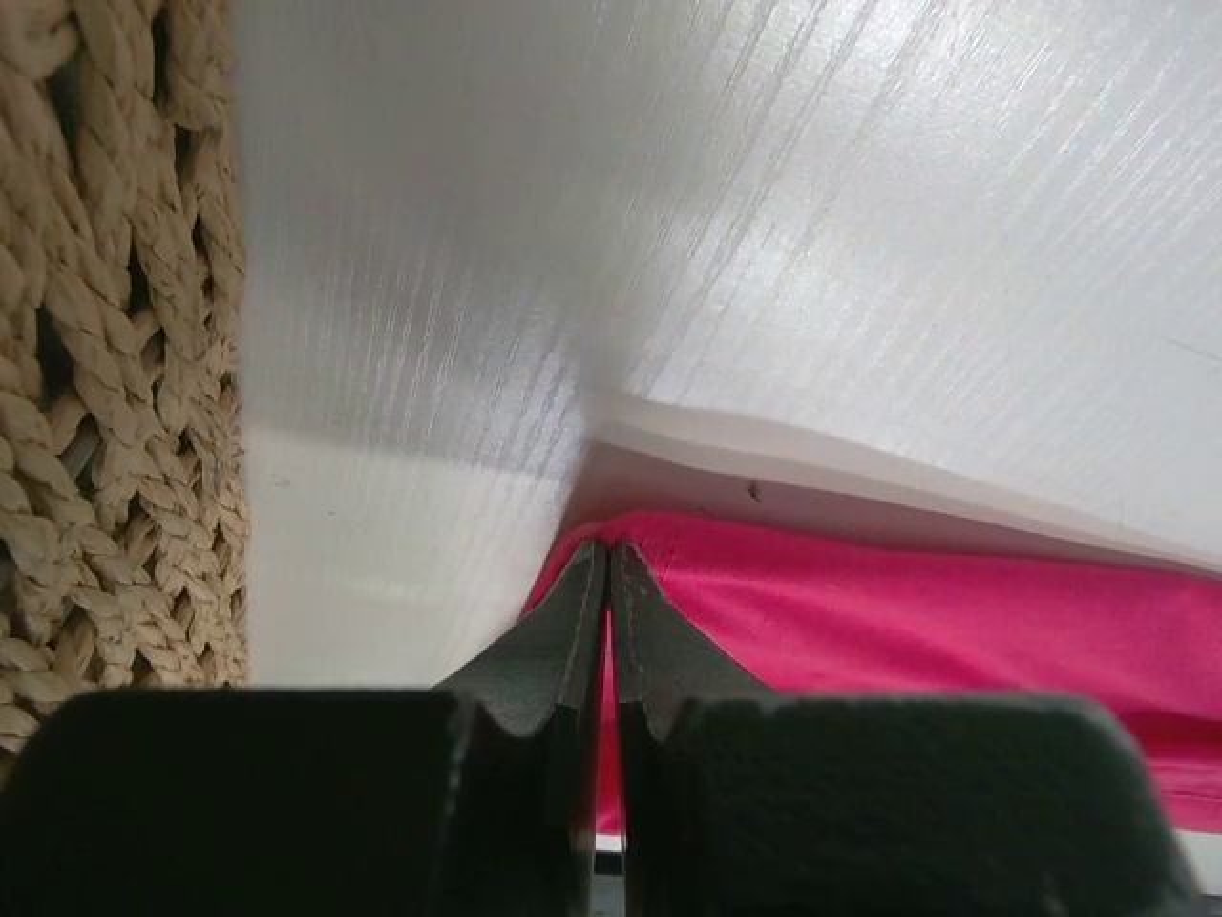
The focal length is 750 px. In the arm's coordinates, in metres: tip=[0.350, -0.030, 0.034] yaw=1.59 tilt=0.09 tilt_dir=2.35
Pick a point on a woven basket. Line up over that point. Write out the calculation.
Woven basket: pixel (125, 524)
Going straight down, the gripper lands at: (602, 480)
Error right in the image: about -0.071 m
Error up in the image: about 0.035 m (as if seen from straight overhead; perspective puts the point's pixel below the landing spot)
Image right, in the arm's axes = (cos(yaw), sin(yaw)) = (cos(1.59), sin(1.59)) = (-0.019, 1.000)
Image up, in the arm's axes = (-sin(yaw), cos(yaw)) = (-1.000, -0.019)
Move = error right * image right + error up * image up = -0.071 * (-0.019, 1.000) + 0.035 * (-1.000, -0.019) = (-0.034, -0.072) m
Goal = tip + move = (0.350, -0.030) + (-0.034, -0.072) = (0.316, -0.102) m
Distance to move = sqrt((-0.034)^2 + (-0.072)^2) = 0.080 m
Lined up before moving (within 0.02 m)? 0.080 >= 0.02, so no
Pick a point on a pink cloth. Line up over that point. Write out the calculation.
Pink cloth: pixel (825, 616)
Going straight down, the gripper lands at: (602, 480)
Error right in the image: about 0.050 m
Error up in the image: about -0.030 m
Image right, in the arm's axes = (cos(yaw), sin(yaw)) = (cos(1.59), sin(1.59)) = (-0.019, 1.000)
Image up, in the arm's axes = (-sin(yaw), cos(yaw)) = (-1.000, -0.019)
Move = error right * image right + error up * image up = 0.050 * (-0.019, 1.000) + (-0.030) * (-1.000, -0.019) = (0.029, 0.051) m
Goal = tip + move = (0.350, -0.030) + (0.029, 0.051) = (0.379, 0.021) m
Distance to move = sqrt(0.029^2 + 0.051^2) = 0.059 m
Lined up before moving (within 0.02 m)? 0.059 >= 0.02, so no
